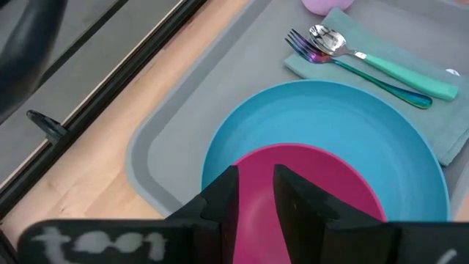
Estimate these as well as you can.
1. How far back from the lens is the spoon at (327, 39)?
34.2 cm
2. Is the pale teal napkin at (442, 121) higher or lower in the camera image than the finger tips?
higher
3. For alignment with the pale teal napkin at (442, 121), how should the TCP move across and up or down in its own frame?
23.6 cm to the right, then 2.6 cm down
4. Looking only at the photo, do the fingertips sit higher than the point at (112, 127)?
no
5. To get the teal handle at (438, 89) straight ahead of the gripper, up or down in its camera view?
up
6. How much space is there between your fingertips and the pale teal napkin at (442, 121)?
29.4 cm
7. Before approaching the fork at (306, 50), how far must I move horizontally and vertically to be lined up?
9.1 cm to the right, then 5.2 cm up
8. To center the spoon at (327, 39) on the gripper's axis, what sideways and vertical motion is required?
12.2 cm to the right, then 6.7 cm up
